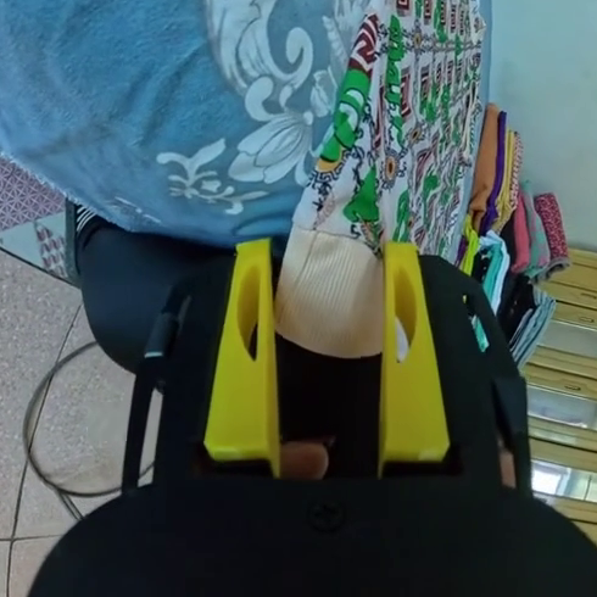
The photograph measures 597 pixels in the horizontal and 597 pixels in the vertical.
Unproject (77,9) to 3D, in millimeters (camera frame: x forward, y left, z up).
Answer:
(73, 77, 92)

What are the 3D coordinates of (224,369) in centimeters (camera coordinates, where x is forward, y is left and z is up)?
(8.0, 1.7, -1.7)

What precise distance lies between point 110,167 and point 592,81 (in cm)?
165.1

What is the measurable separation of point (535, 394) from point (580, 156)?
1.476 meters

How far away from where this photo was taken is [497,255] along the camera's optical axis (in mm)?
1100

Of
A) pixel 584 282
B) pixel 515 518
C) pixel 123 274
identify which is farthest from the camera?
pixel 584 282

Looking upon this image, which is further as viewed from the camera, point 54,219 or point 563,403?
point 563,403

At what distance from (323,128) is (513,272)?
178.2 centimetres

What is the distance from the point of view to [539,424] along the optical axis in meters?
1.810

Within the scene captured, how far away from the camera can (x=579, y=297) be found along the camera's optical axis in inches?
71.77

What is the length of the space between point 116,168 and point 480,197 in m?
1.225

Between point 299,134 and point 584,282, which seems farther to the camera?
point 584,282

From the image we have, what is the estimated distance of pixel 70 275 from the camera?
641mm

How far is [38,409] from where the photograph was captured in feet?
2.227

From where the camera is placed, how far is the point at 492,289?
1.041 meters

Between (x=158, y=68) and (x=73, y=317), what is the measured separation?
771mm

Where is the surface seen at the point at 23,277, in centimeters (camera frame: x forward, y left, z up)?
(57.1, 56.2, 2.5)

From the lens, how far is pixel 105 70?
0.099m

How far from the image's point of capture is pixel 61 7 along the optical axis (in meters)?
0.070

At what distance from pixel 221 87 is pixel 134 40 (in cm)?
4.1

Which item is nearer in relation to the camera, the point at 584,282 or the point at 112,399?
the point at 112,399

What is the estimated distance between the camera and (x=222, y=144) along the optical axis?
0.485 ft

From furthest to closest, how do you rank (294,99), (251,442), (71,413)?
(71,413), (294,99), (251,442)
